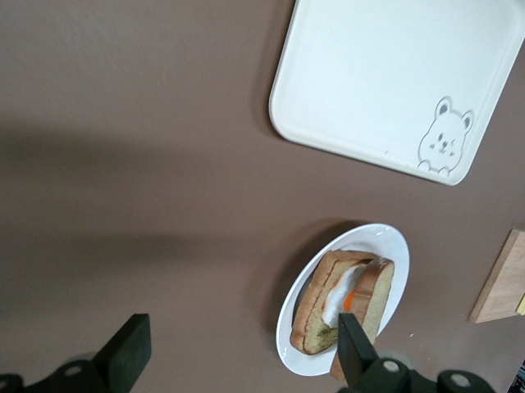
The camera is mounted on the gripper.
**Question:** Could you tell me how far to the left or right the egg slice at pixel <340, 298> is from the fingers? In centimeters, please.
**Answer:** right 9.7 cm

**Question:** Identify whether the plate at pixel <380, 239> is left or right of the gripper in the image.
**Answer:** right

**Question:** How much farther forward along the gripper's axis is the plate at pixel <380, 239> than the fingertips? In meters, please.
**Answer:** 0.230 m

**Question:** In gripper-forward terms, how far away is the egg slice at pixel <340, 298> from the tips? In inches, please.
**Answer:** 7.9 in

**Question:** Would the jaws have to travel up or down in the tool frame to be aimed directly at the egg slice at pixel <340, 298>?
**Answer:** down

